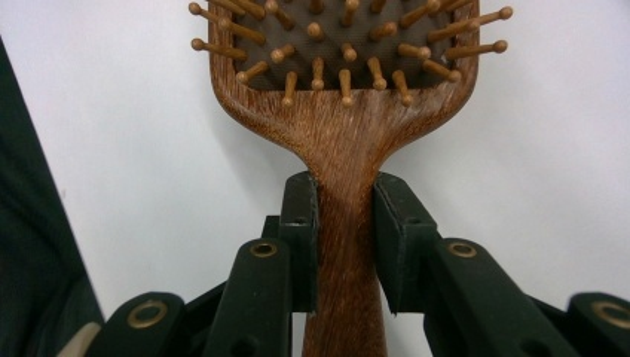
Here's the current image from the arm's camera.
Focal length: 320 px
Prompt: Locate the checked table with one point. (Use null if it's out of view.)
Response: null

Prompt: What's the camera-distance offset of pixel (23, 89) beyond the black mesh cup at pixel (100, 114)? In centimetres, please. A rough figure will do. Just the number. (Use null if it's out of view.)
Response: null

